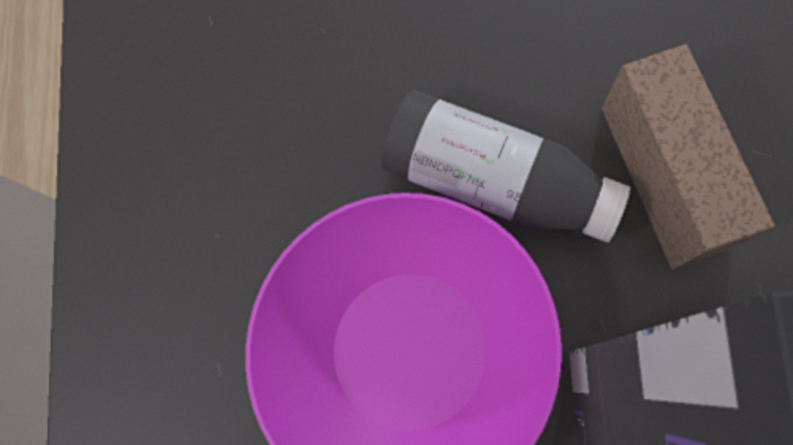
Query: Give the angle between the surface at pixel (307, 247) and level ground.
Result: Approximately 64 deg.
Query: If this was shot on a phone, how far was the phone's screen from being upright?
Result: Approximately 77 deg.
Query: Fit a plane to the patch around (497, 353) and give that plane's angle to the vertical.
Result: Approximately 45 deg.
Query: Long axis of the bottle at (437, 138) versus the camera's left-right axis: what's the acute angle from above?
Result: Approximately 23 deg.
